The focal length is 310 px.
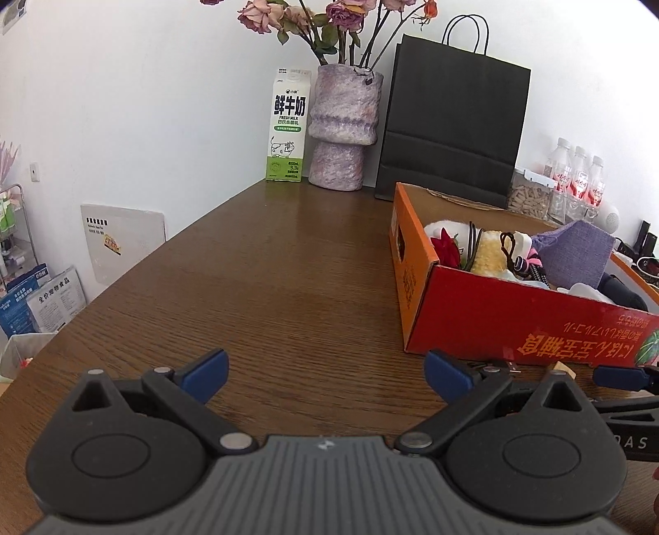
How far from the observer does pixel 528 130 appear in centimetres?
53.1

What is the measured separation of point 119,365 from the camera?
16.3 centimetres

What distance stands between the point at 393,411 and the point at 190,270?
0.715 ft

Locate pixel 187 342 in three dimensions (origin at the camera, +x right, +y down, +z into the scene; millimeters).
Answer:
(-96, 46, 193)

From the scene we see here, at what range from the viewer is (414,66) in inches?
17.50

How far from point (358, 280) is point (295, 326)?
0.09 m

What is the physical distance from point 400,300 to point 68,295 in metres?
1.38

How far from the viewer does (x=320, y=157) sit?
0.56 m

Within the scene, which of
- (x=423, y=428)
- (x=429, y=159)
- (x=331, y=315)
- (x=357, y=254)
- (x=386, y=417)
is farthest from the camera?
(x=429, y=159)

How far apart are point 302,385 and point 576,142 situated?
79.5cm

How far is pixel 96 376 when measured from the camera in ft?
0.24

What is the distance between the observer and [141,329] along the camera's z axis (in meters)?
0.20

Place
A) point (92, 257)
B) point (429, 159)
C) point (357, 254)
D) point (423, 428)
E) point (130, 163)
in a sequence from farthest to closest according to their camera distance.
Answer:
point (92, 257), point (130, 163), point (429, 159), point (357, 254), point (423, 428)

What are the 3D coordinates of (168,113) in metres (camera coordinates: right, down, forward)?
(-0.420, -0.427, 0.653)

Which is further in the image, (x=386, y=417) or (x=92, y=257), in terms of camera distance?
(x=92, y=257)

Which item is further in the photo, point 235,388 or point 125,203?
point 125,203

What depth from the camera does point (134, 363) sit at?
0.551 ft

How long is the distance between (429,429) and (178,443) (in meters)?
0.06

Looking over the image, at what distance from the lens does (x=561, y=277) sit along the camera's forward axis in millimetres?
302

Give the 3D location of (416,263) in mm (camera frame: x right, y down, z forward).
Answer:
(63, -9, 212)

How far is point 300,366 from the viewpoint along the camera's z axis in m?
0.19

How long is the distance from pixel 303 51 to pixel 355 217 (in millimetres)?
429

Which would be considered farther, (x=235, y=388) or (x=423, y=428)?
(x=235, y=388)
